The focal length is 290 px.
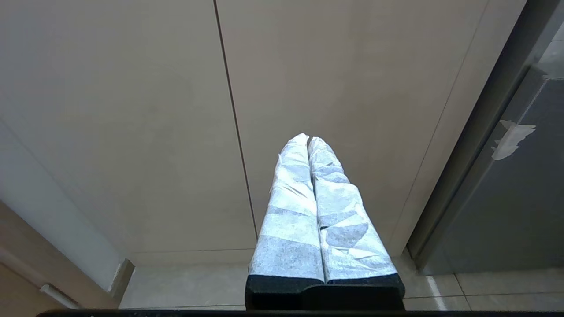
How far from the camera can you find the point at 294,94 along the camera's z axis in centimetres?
59.6

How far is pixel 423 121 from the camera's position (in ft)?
2.17

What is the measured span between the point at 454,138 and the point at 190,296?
0.99m

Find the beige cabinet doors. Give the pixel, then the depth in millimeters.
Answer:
[309, 66], 554 millimeters

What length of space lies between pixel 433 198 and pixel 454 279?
405 mm

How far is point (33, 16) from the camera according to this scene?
474 mm

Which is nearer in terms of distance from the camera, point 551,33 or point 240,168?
point 551,33

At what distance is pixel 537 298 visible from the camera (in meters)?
1.01

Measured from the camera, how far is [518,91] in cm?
57.6

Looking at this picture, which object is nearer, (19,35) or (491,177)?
(19,35)

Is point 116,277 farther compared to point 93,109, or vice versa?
point 116,277

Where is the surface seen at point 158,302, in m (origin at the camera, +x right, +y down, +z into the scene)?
(-0.448, 0.504, 1.023)

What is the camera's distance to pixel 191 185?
30.80 inches

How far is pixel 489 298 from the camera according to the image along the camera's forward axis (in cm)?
102.0

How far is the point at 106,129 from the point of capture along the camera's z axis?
0.64 meters

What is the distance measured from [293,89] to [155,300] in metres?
0.92

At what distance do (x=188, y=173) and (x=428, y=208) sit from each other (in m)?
0.76

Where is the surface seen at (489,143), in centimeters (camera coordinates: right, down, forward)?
(47.9, -4.4, 65.8)
